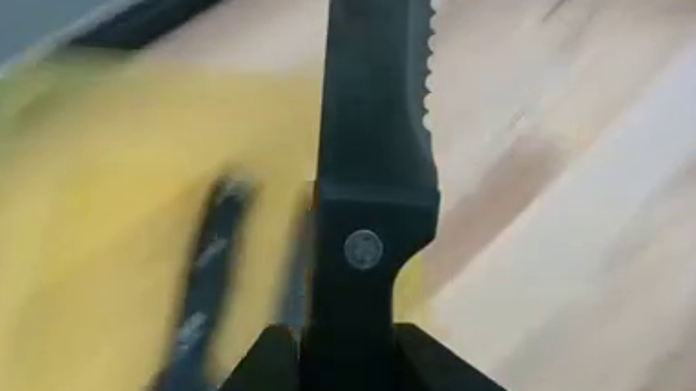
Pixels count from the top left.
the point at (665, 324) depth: 293 millimetres
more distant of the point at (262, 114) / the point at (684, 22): the point at (684, 22)
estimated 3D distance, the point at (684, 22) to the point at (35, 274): 428 millimetres
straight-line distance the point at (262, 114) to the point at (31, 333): 150 millimetres
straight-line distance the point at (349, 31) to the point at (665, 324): 268 millimetres
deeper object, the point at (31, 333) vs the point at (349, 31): the point at (31, 333)
